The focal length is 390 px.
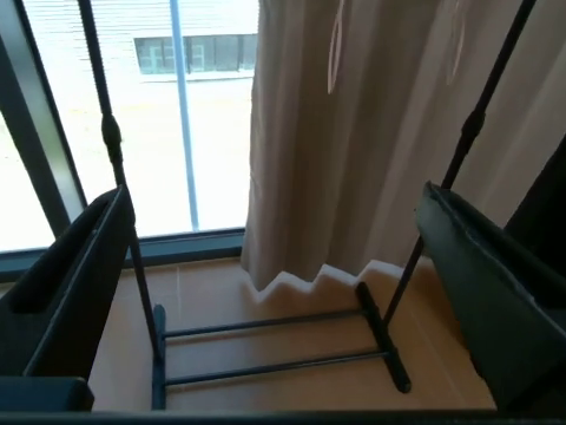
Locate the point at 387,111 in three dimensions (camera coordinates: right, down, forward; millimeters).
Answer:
(281, -276, 1082)

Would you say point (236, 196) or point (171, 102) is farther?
point (236, 196)

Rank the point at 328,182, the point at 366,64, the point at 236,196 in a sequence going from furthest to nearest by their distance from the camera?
the point at 236,196, the point at 328,182, the point at 366,64

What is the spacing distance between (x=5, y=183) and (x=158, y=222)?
1.730 ft

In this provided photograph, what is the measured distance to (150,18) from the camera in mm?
983

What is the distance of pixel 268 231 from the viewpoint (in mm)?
1236

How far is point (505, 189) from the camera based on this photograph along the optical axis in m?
1.395

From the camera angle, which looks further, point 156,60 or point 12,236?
point 12,236

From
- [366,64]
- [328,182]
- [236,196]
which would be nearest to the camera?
[366,64]

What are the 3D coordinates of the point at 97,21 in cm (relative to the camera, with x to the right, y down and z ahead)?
(-48.3, -49.7, 96.1)

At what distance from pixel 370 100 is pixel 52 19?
85.8cm

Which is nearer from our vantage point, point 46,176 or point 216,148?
point 46,176

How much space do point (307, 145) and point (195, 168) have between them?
17.43 inches

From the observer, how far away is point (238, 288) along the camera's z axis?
1.472 meters

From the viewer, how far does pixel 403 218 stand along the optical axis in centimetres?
143.5

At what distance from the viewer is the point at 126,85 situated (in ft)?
3.584

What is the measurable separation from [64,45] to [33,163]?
33.3 cm

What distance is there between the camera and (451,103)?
1136 millimetres

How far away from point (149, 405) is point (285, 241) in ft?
2.194

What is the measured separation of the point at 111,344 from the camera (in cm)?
124.4

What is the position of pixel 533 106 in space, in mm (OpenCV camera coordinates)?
(716, -304, 1171)

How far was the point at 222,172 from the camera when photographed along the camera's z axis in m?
1.385

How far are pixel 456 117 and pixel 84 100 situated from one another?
3.592 feet
